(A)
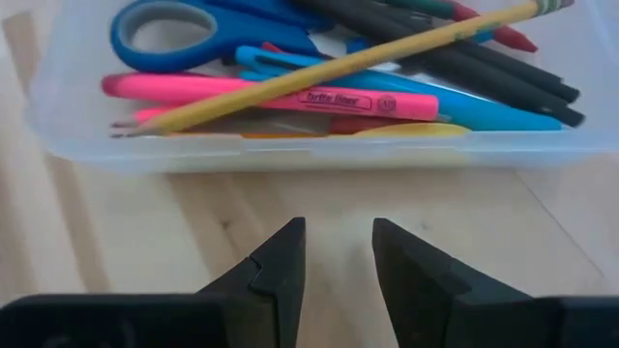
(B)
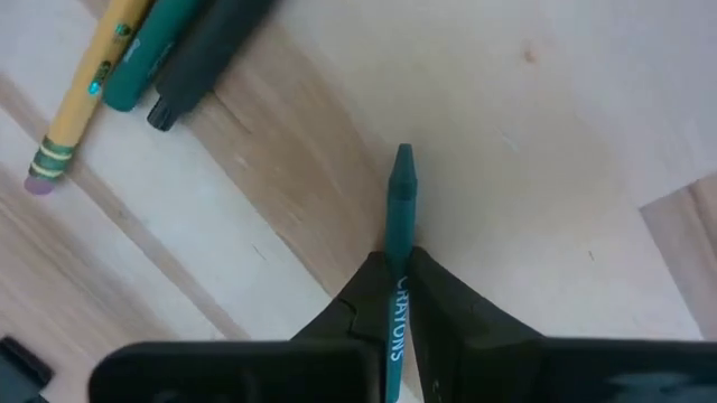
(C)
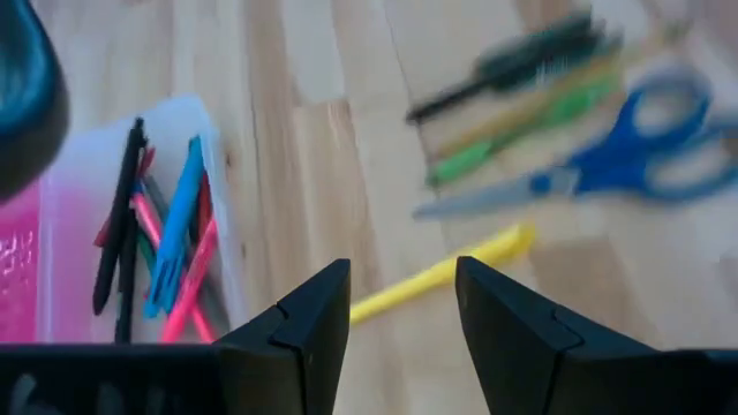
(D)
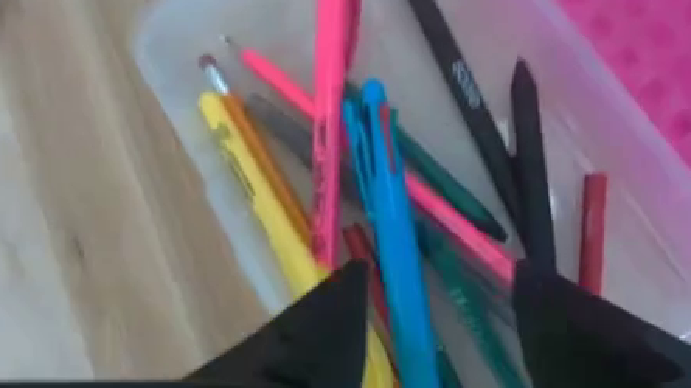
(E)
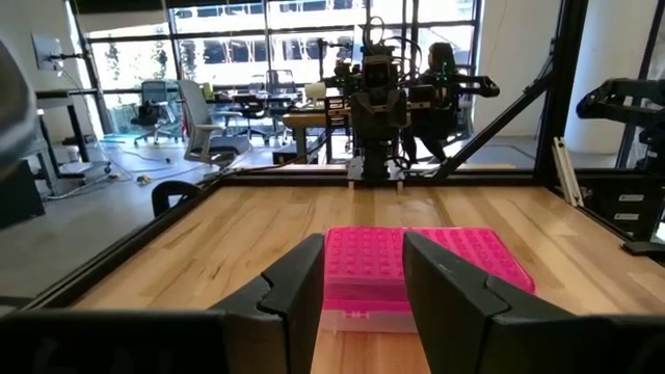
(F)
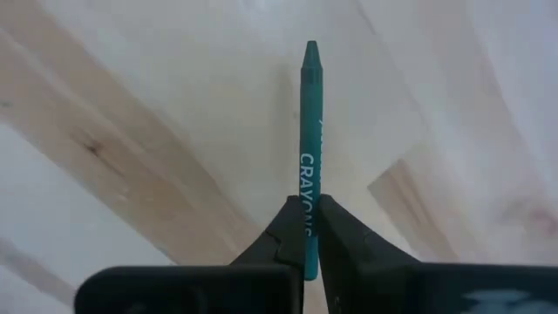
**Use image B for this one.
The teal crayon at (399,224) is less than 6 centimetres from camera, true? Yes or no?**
no

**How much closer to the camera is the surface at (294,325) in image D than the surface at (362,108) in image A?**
5.8 centimetres

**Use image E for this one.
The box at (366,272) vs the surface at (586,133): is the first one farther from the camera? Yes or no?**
no

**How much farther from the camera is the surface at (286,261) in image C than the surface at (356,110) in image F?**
12.4 centimetres

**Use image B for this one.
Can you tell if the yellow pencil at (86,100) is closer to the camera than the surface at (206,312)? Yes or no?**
yes

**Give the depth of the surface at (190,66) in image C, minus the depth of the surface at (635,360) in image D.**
27.7 centimetres

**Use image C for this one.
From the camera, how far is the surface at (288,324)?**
6.6 centimetres

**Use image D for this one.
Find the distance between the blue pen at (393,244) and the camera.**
17.2 centimetres

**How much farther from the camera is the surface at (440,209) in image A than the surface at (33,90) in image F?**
3.8 centimetres

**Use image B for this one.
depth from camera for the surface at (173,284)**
11.9 centimetres

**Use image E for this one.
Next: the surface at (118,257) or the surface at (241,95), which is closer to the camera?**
the surface at (118,257)

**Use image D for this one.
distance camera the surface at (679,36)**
18.6 centimetres

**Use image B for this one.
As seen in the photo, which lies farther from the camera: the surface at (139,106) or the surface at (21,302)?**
the surface at (21,302)

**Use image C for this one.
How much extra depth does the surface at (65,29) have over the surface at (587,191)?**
17.6 centimetres

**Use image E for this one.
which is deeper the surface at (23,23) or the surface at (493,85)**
the surface at (23,23)

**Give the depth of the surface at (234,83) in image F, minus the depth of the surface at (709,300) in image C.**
-7.7 centimetres

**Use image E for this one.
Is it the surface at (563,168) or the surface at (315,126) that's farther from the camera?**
the surface at (315,126)

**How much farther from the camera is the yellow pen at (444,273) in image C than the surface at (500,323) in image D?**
4.4 centimetres

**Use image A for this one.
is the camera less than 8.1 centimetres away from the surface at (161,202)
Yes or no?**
no

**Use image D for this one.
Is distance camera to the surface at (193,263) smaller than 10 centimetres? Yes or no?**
no

